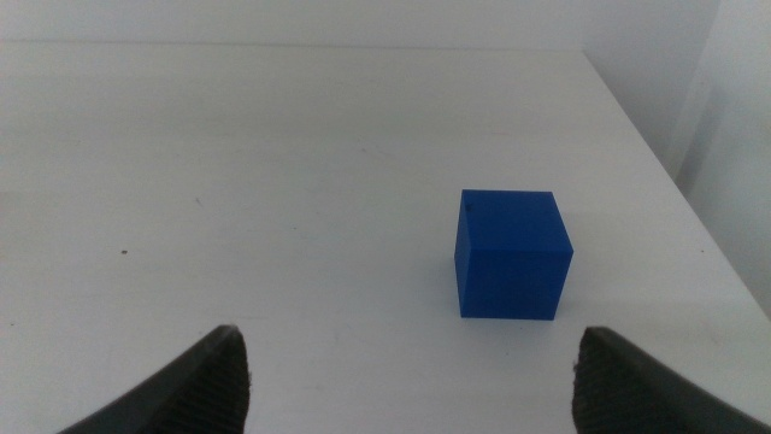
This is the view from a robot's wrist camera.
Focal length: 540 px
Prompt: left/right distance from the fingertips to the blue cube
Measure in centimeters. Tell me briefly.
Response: Looks like 5.5 centimetres right.

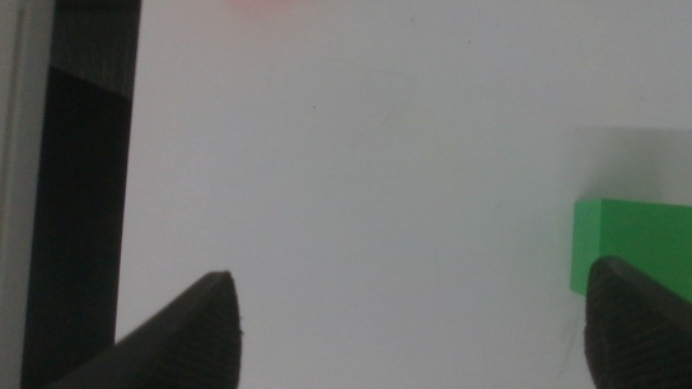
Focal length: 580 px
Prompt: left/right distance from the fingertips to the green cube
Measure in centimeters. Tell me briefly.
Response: Looks like 11.3 centimetres right.

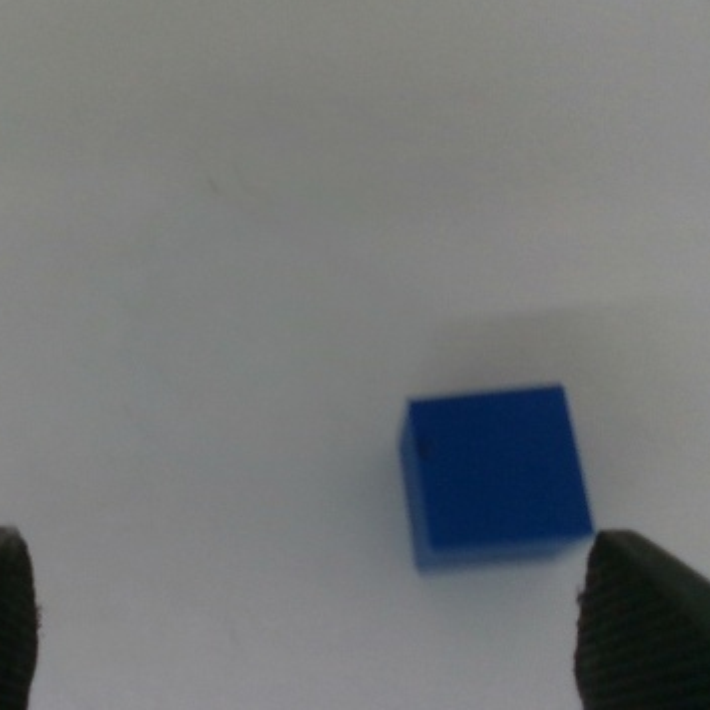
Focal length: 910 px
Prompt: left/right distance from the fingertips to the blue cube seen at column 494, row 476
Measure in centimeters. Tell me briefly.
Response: Looks like 6.6 centimetres right.

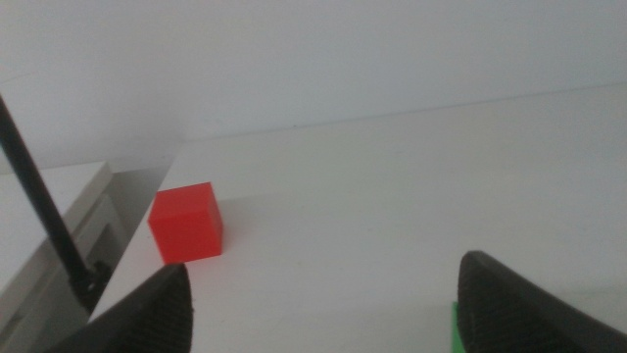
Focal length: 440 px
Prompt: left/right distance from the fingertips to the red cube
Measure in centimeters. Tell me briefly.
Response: Looks like 11.6 centimetres left.

